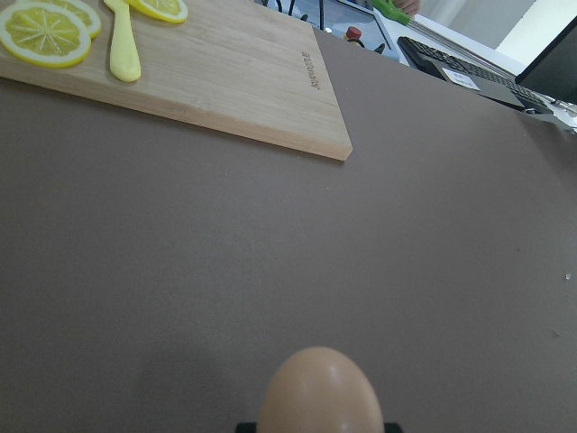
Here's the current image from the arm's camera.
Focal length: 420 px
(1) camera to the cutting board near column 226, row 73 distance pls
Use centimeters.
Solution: 38.1 centimeters.
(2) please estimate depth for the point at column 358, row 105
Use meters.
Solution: The camera is 0.490 meters from the point at column 358, row 105.
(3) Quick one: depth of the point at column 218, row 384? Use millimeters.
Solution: Looks like 219 millimeters.
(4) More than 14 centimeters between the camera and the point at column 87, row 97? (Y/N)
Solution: Y
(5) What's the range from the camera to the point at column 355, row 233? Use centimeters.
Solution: The camera is 34.2 centimeters from the point at column 355, row 233.
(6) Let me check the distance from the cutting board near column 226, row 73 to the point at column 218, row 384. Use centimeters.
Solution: Just about 27.3 centimeters.
